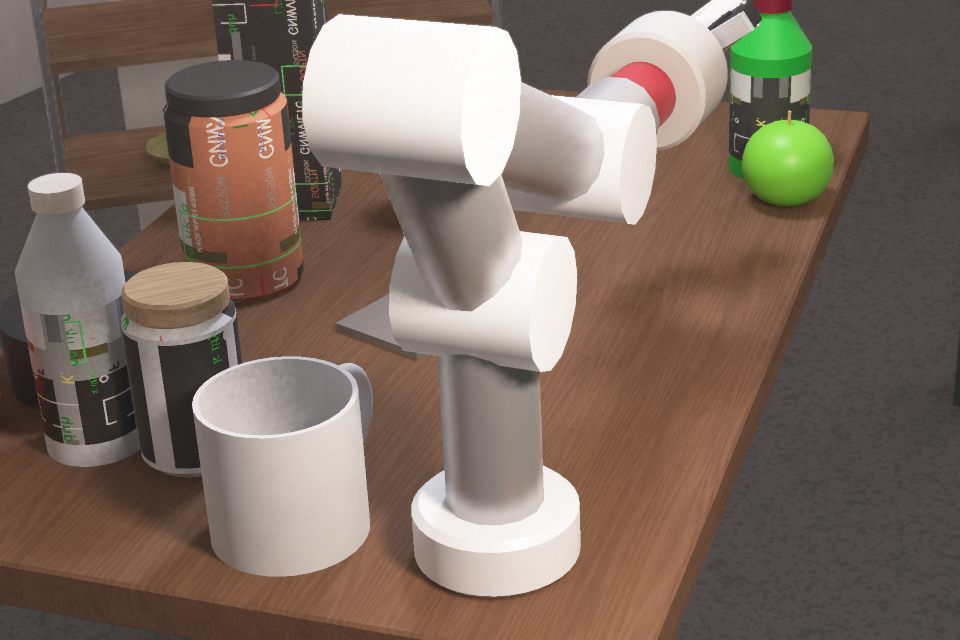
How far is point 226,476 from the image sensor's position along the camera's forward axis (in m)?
0.923

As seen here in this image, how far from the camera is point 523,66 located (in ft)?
14.833

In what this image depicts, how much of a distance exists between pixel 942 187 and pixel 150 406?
2951mm

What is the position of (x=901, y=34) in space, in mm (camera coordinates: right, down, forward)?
(1097, -743, 4609)

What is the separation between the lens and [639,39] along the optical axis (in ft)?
3.565

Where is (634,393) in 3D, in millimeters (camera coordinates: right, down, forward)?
(96, 46, 1101)

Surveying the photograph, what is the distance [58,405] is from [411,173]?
36.9 cm

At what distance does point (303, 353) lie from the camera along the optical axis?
116.9 cm

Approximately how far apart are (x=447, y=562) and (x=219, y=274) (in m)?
0.227

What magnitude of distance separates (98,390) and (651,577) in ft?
1.124

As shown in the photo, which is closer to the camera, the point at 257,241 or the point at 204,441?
the point at 204,441

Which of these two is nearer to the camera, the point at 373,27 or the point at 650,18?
the point at 373,27

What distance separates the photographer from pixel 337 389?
38.34 inches

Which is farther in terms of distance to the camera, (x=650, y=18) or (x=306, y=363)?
(x=650, y=18)

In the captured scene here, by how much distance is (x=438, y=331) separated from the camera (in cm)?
86.3

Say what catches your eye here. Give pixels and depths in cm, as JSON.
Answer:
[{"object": "mug", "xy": [285, 477], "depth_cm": 91.6}]

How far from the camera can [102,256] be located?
39.85 inches

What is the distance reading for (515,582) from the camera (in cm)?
90.9
